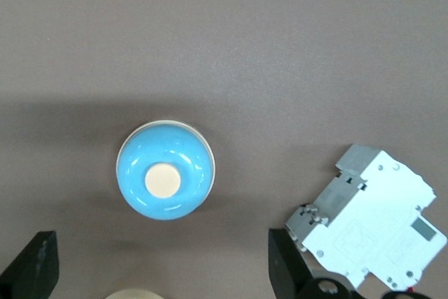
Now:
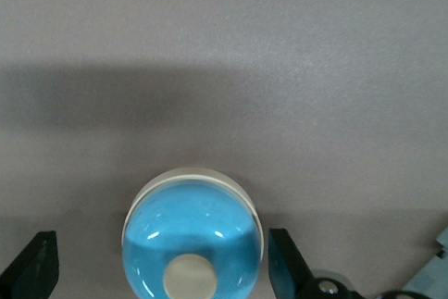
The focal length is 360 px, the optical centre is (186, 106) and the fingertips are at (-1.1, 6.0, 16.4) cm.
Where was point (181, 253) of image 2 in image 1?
[156, 163]
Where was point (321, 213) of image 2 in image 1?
[256, 151]
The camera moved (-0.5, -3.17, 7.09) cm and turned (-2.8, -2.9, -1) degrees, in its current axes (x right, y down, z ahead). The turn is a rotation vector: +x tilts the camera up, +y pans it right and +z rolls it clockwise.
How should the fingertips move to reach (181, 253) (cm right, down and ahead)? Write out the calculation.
In image 1: (156, 163)
Lens distortion: small
With the camera's turn undone = (156, 163) rotated by (2.8, 2.9, 1) degrees = (174, 145)
Disparity in y = 145 − 253 = -108 px
Pixels from centre = 145 − 106 = 39 px
Depth = (focal length × move down − pixels from centre × move ahead) ÷ disparity = (360 × (-3.17) − 39 × 7.09) ÷ (-108) = (-1141.2 − 276.51) ÷ (-108) = -1417.71 ÷ (-108) = 13.1 cm
Right of the camera = (x − centre x) × depth ÷ focal length = (181 − 186) × 13.1 ÷ 360 = -0.2 cm
Down from the camera = (y − centre y) × depth ÷ focal length = (253 − 106) × 13.1 ÷ 360 = 5.3 cm
From the fingertips = (right, down, depth) − fingertips = (-0.2, 5.3, 13.1) − (-1.1, 6.0, 16.4) = (0.9, -0.7, -3.3) cm
Between the fingers? maybe
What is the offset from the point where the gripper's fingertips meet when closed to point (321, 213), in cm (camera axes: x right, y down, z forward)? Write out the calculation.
In image 1: (256, 151)
Lens distortion: small
With the camera's turn undone = (256, 151) rotated by (2.8, 2.9, 1) degrees = (274, 135)
Disparity in y = 135 − 213 = -78 px
Pixels from centre = 135 − 106 = 29 px
Depth = (focal length × move down − pixels from centre × move ahead) ÷ disparity = (360 × (-3.17) − 29 × 7.09) ÷ (-78) = (-1141.2 − 205.61) ÷ (-78) = -1346.81 ÷ (-78) = 17.3 cm
Right of the camera = (x − centre x) × depth ÷ focal length = (321 − 186) × 17.3 ÷ 360 = 6.5 cm
Down from the camera = (y − centre y) × depth ÷ focal length = (213 − 106) × 17.3 ÷ 360 = 5.1 cm
From the fingertips = (right, down, depth) − fingertips = (6.5, 5.1, 17.3) − (-1.1, 6.0, 16.4) = (7.6, -0.9, 0.9) cm
Between the fingers? no
